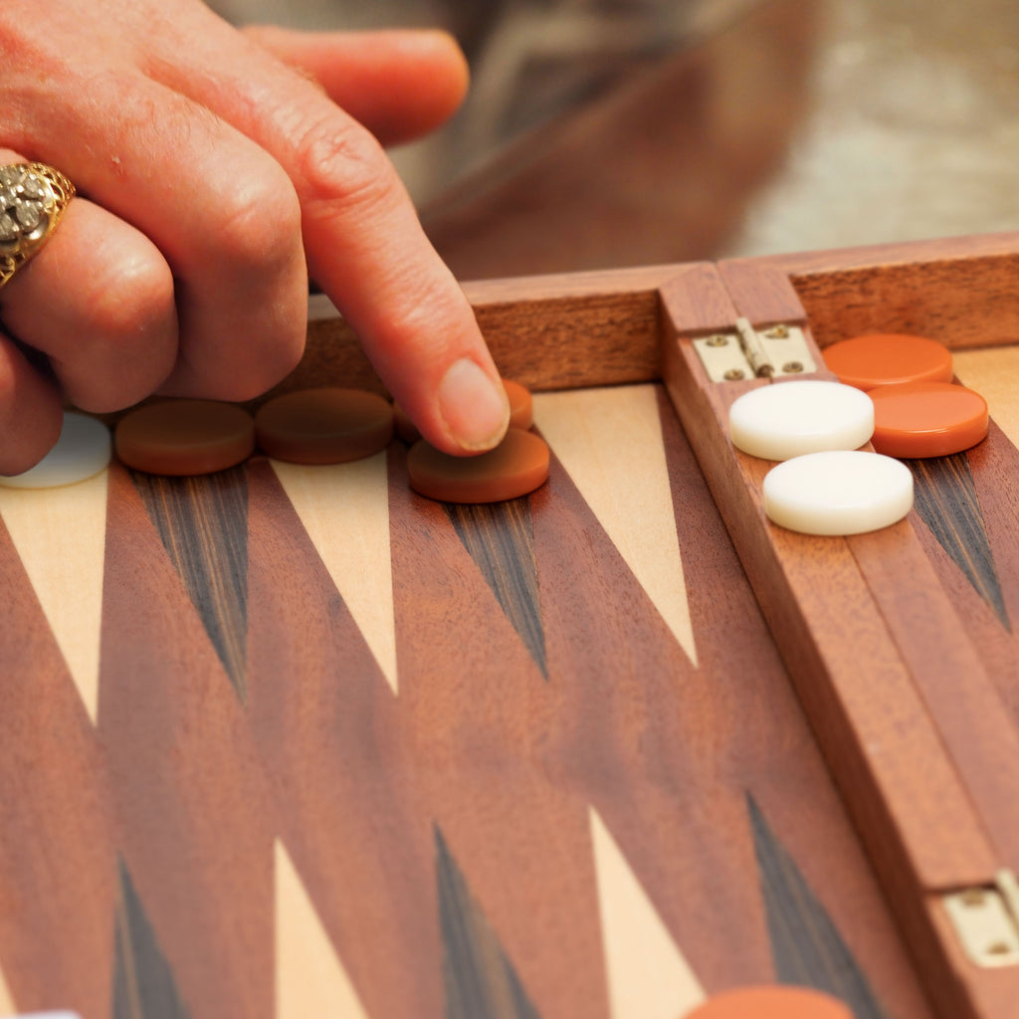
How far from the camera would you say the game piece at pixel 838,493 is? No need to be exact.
~38 cm
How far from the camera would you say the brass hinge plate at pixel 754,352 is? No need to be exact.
~44 cm
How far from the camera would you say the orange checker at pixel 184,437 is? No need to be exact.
~44 cm
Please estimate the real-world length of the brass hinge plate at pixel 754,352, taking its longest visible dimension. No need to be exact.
~3 cm
